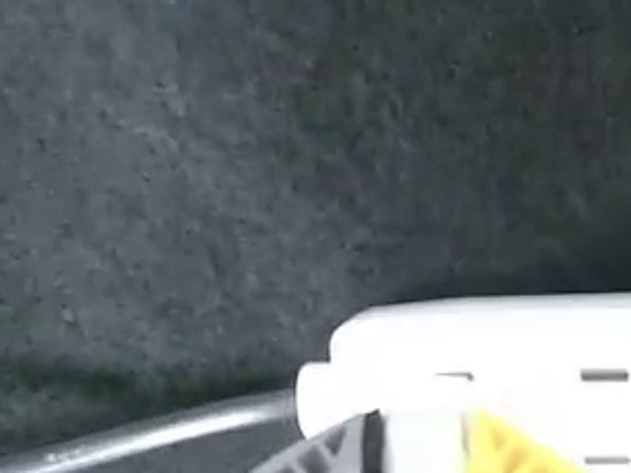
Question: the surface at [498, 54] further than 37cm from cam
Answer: no

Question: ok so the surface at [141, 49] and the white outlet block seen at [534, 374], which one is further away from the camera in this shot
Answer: the surface at [141, 49]

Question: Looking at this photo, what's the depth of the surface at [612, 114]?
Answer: 15.1cm

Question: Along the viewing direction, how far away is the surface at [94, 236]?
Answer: 17.5cm

